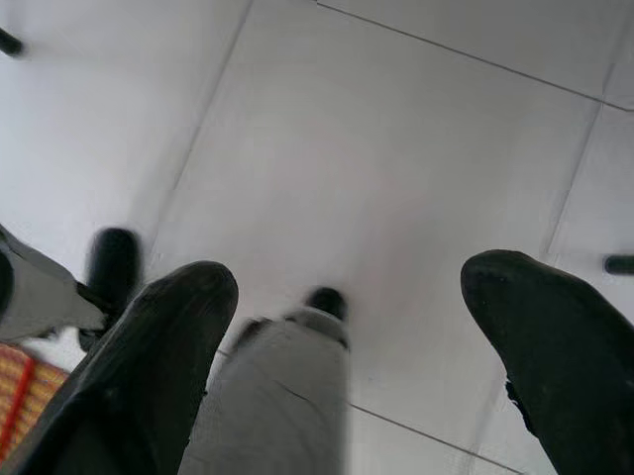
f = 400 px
Range to the spot at column 414, row 232 (millimetres)? No need to be exact. 624 millimeters
From this vantage point, how far off is the spot at column 518, row 262 (millimetres)? No need to be exact. 85 millimeters
Let me check the distance from the spot at column 188, row 84 to the spot at column 83, row 206. Give it in millimetres. No need to be exact. 247 millimeters
From where this photo was taken, how far away is the spot at column 83, row 206 (millimetres)? No need to be exact. 599 millimeters
I'm wondering how far the spot at column 526, row 353 is from the spot at column 518, row 262. Give it in millimetres. No need to be exact. 19 millimeters
